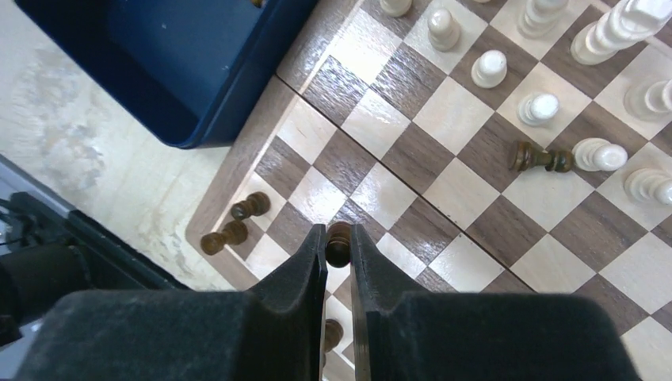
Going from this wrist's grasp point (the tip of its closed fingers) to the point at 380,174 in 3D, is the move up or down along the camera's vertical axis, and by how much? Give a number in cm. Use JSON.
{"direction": "up", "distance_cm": 2.8}

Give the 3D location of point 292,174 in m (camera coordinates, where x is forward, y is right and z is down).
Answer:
(0.219, -0.032, -0.014)

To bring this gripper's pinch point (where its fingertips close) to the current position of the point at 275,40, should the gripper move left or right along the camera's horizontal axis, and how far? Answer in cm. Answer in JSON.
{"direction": "left", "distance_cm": 3.6}

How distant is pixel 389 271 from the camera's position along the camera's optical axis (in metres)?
0.09

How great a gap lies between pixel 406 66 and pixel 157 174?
8.85 inches

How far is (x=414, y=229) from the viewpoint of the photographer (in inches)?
7.86

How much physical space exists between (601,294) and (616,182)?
5.7cm

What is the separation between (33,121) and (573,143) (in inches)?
17.59

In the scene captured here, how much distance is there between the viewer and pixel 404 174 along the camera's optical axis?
0.20 metres

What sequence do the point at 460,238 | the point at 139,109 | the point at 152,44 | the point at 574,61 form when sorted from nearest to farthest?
the point at 574,61 → the point at 460,238 → the point at 139,109 → the point at 152,44

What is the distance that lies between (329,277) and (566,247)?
135 millimetres

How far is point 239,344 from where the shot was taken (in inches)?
1.30

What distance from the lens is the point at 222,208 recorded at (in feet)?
0.80

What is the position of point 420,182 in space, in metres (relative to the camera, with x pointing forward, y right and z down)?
(0.193, 0.044, -0.007)

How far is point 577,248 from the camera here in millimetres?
173

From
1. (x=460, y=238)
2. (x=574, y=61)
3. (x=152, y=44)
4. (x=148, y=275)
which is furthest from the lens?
(x=148, y=275)

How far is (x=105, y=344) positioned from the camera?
31 mm

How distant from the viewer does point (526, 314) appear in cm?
3.3

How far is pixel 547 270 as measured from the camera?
7.07 inches

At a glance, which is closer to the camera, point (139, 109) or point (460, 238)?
point (460, 238)

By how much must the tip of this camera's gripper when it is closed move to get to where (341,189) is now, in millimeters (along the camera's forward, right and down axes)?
(60, 1, -19)

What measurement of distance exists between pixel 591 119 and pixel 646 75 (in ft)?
0.09

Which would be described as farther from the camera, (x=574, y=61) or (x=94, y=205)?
(x=94, y=205)

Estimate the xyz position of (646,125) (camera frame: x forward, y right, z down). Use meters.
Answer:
(0.155, 0.139, -0.032)

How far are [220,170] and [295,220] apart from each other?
0.06m

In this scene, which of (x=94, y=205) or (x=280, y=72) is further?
(x=94, y=205)

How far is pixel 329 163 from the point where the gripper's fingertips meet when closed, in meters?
0.07
